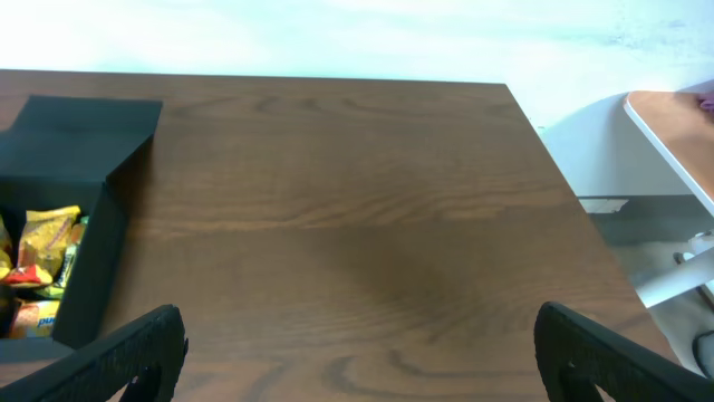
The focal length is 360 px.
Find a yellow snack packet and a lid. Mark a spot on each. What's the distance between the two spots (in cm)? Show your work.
Yellow snack packet: at (48, 227), depth ≈ 42.9 cm
Lid: at (73, 135), depth ≈ 55.4 cm
Gap in the image plane ≈ 14.8 cm
Depth gap = 55.4 − 42.9 = 12.5 cm
Distance = √(gap in the image plane² + depth gap²) = √(14.8² + 12.5²) = 19.4 cm
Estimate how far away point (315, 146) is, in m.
0.619
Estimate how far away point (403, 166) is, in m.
0.623
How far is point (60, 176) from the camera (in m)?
0.425
